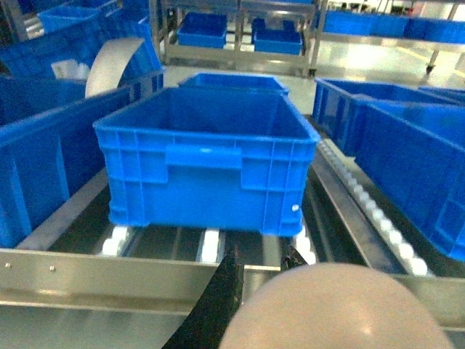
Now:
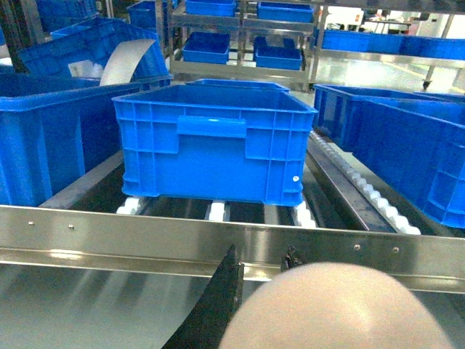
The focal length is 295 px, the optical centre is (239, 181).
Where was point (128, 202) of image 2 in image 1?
[115, 232]
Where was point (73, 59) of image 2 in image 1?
[56, 58]
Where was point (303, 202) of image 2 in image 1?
[302, 229]
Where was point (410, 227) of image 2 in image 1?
[415, 260]
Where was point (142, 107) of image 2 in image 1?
[127, 135]
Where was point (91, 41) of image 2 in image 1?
[74, 40]
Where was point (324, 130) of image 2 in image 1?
[325, 128]
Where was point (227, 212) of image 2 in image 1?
[221, 241]
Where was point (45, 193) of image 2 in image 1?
[23, 228]
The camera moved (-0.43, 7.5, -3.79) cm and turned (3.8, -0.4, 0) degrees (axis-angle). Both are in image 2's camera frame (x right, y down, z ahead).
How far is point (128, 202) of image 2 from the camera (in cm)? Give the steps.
In image 1: (115, 232)
Lens distortion: small
Without the rotation = (115, 232) rotated by (-3.8, 0.4, 0) degrees = (116, 252)
Shift in y = 252 - 202 = 50 px
Pixels from centre = 252 - 181 = 71 px
Depth = (focal length * move down - pixels from centre * move ahead) / shift = (295 * 7.5 - 71 * (-3.79)) / 50 = (2212.5 - (-269.09)) / 50 = 2481.59 / 50 = 49.6 cm
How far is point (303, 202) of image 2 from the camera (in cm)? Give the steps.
In image 1: (302, 229)
Lens distortion: small
Without the rotation = (302, 229) rotated by (-3.8, 0.4, 0) degrees = (305, 249)
Shift in y = 249 - 202 = 47 px
Pixels from centre = 249 - 181 = 68 px
Depth = (focal length * move down - pixels from centre * move ahead) / shift = (295 * 7.5 - 68 * (-3.79)) / 47 = (2212.5 - (-257.72)) / 47 = 2470.22 / 47 = 52.6 cm
